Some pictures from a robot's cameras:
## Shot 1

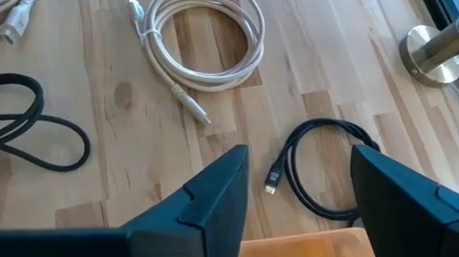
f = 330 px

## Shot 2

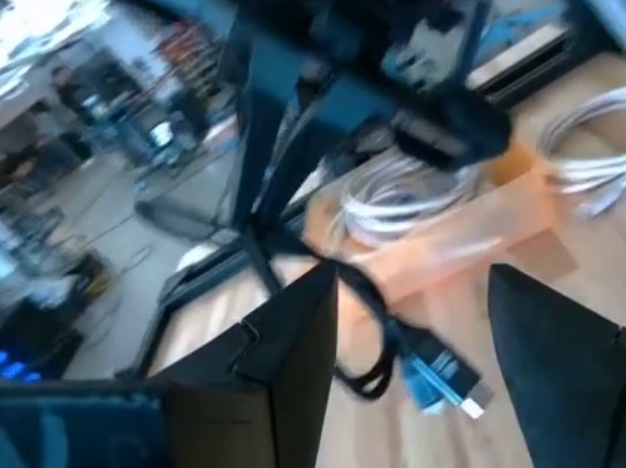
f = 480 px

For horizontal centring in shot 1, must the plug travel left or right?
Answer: Right
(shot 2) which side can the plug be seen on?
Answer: Right
